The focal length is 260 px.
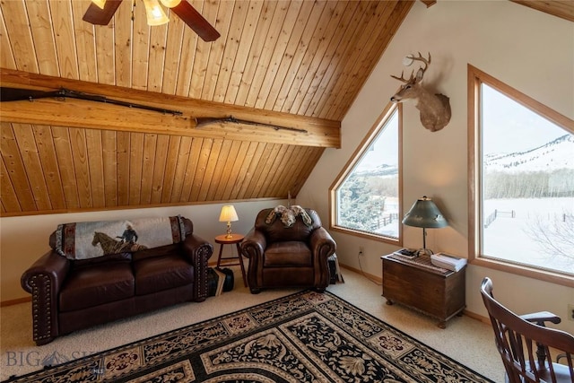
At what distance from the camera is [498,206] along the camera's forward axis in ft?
8.54

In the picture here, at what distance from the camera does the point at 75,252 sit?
9.69 ft

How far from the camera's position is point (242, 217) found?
4801mm

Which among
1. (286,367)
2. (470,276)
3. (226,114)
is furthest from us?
(226,114)

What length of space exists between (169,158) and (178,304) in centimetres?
181

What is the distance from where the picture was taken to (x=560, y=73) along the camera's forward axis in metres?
2.12

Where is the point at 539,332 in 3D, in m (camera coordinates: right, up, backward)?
(0.93, -0.52, -0.97)

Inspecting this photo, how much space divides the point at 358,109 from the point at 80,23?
3.25 metres

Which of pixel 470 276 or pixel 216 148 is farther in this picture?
pixel 216 148

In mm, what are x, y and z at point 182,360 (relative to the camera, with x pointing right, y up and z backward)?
(-846, -1365, -2135)

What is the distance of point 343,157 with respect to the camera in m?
4.18

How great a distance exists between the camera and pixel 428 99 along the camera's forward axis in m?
2.85

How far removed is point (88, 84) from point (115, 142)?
0.65 m

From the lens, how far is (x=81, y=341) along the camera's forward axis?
2420mm

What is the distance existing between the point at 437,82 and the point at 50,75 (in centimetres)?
384

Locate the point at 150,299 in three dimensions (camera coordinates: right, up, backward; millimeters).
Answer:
(-1459, -1148, -2812)

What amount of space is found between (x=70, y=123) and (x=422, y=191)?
3.76m

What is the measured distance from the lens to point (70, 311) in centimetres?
246

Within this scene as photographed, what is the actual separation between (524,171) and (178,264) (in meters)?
3.63

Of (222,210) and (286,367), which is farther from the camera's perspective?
(222,210)

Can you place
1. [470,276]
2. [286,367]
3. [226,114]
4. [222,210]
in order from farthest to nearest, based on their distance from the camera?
[222,210]
[226,114]
[470,276]
[286,367]

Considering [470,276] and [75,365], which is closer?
[75,365]

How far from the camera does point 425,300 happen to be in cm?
260
